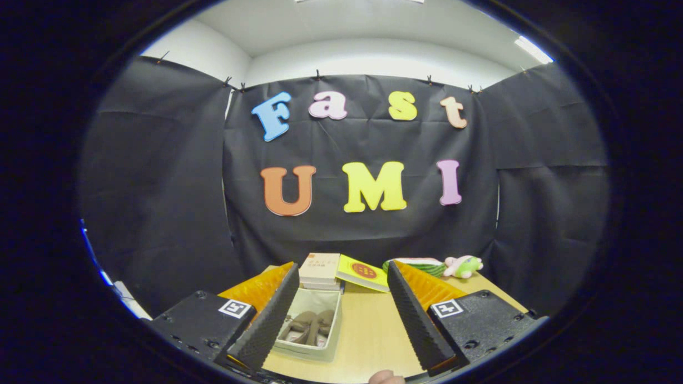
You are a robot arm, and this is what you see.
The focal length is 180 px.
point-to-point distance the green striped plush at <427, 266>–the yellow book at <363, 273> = 29.1cm.
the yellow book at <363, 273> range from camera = 71.5cm.
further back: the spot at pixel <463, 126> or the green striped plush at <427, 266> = The spot at pixel <463, 126>.
